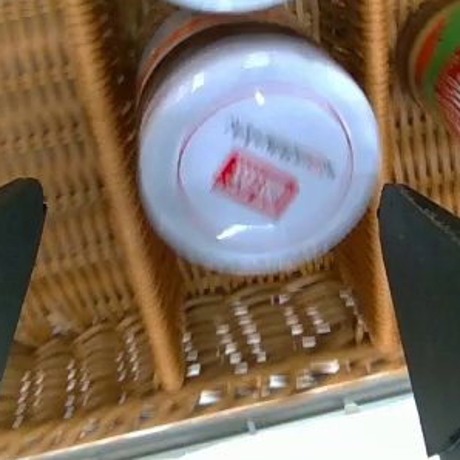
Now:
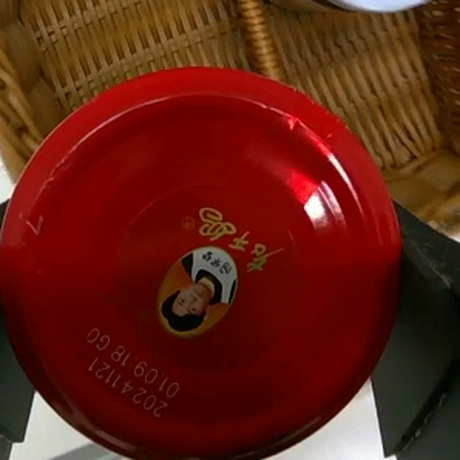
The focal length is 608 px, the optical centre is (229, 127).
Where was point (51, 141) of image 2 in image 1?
moved
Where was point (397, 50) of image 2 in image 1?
hidden
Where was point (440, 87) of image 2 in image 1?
hidden
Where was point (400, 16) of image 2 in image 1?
hidden
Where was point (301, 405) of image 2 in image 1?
moved
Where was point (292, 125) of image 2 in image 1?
moved
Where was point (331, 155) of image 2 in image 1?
moved
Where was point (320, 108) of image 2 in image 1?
moved
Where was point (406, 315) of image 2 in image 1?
on the gripper
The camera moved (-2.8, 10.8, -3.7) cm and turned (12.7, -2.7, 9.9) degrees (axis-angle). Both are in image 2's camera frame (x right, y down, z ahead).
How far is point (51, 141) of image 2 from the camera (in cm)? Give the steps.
In image 1: it moved, so can't triangulate
Estimated depth ≈ 9.8 cm
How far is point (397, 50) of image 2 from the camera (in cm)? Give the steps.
In image 1: hidden, so can't triangulate
Estimated depth ≈ 29.3 cm
